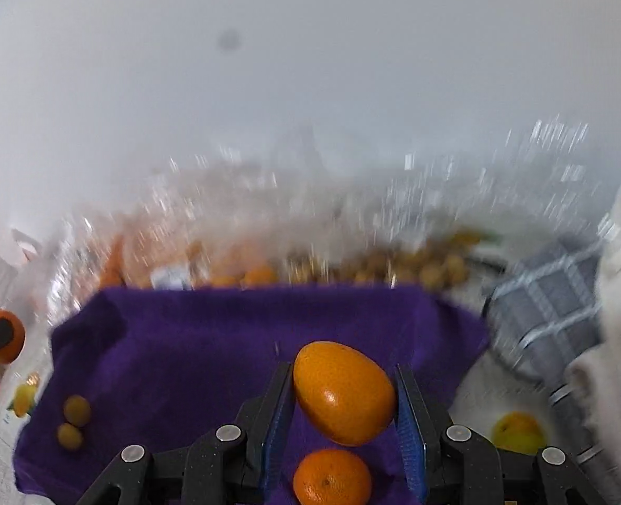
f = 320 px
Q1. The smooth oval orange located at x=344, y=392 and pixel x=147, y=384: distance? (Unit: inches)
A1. Estimated: 8.5 in.

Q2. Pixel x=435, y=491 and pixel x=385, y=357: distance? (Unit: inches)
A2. Estimated: 6.2 in.

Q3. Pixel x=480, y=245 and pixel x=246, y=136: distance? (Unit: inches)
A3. Estimated: 9.8 in.

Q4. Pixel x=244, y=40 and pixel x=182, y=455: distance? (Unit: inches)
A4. Estimated: 12.2 in.

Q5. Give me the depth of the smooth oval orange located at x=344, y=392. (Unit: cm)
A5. Its depth is about 9.3 cm.

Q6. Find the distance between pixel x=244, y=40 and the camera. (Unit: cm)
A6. It's about 25.0 cm away.

